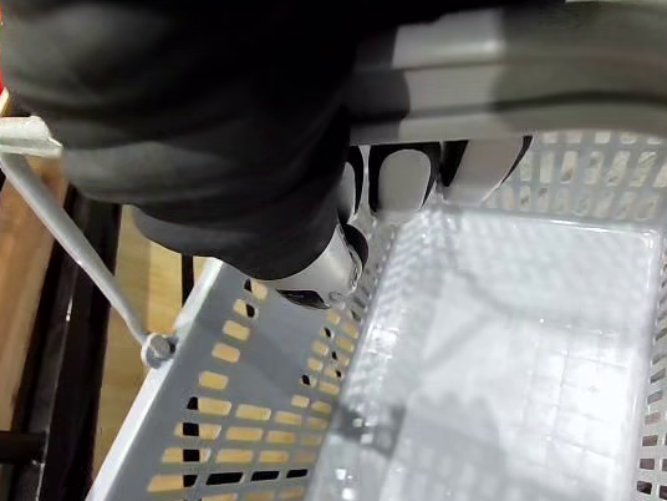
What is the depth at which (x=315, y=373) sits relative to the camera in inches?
11.45

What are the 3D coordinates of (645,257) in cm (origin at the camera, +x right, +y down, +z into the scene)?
(23.7, 0.5, 28.7)

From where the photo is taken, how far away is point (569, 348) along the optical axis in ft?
0.920

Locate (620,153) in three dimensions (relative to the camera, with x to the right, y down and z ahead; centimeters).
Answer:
(21.2, -7.1, 28.1)

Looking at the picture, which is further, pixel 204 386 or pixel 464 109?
pixel 204 386

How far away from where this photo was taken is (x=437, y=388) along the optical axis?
303 mm

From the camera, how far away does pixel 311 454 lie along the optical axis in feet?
0.967

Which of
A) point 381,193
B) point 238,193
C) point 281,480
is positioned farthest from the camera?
point 281,480

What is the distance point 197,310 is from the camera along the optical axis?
192mm

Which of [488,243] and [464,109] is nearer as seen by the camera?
[464,109]

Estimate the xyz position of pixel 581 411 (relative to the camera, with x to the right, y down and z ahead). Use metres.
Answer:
(0.174, 0.113, 0.261)

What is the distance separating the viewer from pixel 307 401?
28.6 cm

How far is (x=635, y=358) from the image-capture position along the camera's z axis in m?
0.266

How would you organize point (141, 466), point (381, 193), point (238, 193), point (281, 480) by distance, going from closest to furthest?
1. point (238, 193)
2. point (381, 193)
3. point (141, 466)
4. point (281, 480)

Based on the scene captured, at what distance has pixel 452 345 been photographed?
0.313 m

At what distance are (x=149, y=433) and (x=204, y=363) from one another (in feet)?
0.131

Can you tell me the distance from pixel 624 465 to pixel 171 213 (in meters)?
0.316

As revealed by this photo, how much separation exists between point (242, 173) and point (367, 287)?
0.989 ft

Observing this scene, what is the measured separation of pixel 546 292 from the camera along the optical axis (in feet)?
0.999

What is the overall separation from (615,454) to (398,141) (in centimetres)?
29.3

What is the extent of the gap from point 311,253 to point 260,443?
21.2cm

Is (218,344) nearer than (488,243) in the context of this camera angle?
Yes

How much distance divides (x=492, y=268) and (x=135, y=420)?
0.945 feet
